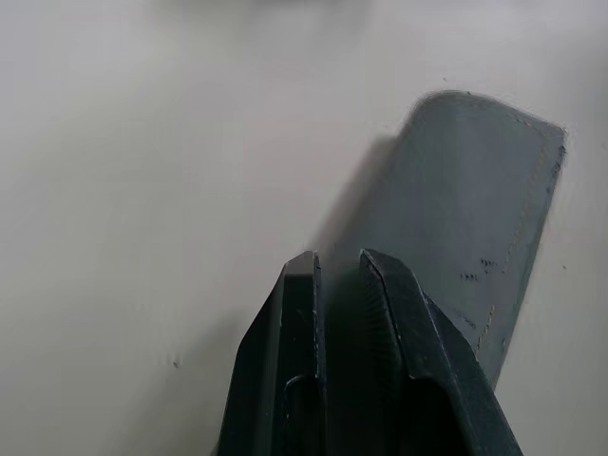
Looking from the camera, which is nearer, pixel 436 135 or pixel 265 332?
pixel 265 332

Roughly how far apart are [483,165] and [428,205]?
0.025 metres

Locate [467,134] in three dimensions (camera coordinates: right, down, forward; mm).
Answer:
(55, -32, 125)

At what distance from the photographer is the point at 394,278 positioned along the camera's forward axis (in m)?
0.075

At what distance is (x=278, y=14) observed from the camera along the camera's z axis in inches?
7.92

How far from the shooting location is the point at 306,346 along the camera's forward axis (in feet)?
0.200

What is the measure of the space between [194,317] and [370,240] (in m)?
0.063

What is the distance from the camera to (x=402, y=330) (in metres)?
0.064

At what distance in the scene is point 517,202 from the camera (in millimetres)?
115

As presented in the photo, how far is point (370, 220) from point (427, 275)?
0.91 inches

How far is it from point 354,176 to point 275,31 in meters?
0.099

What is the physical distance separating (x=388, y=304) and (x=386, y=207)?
0.050m

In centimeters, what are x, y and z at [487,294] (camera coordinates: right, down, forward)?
(5.0, 1.8, 10.1)

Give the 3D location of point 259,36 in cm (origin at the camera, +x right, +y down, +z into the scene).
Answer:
(-2.3, -10.0, 19.3)

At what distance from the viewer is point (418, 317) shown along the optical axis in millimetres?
66

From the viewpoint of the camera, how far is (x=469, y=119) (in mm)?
127

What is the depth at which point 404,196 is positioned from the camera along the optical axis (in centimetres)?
11.5

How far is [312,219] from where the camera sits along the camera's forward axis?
14.3cm

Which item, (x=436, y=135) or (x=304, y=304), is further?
(x=436, y=135)

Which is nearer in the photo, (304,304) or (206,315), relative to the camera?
(304,304)
